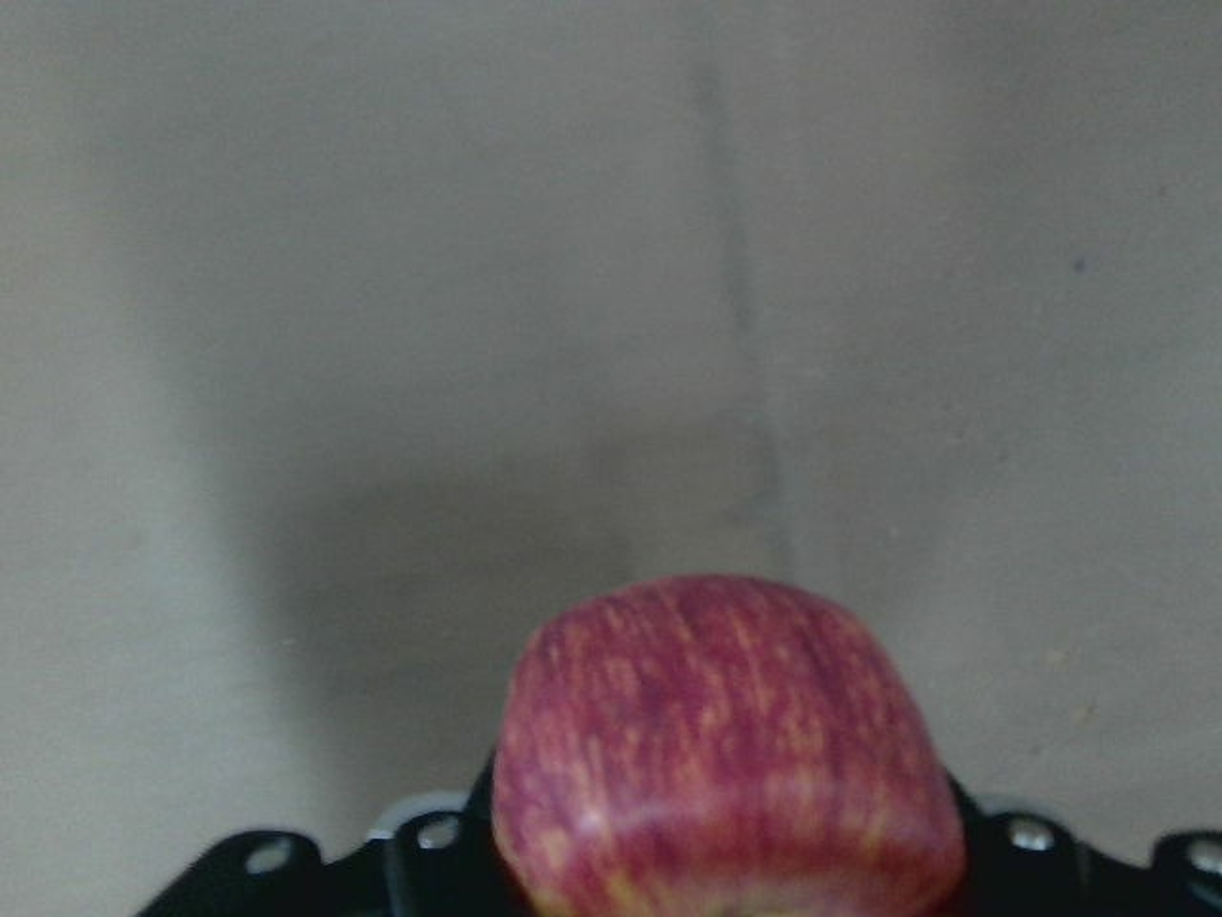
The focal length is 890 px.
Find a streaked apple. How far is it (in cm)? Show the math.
Pixel: (715, 749)
Edge pixels: (499, 746), (932, 746)
Apparent size = 932 − 499 = 433 px
True size ≈ 5.7 cm
Distance from the camera = focal length × true size / apparent size = 890 × 5.7 / 433 = 11.7 cm
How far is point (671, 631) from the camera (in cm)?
12.0
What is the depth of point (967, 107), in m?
0.16
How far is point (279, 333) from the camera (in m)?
0.18
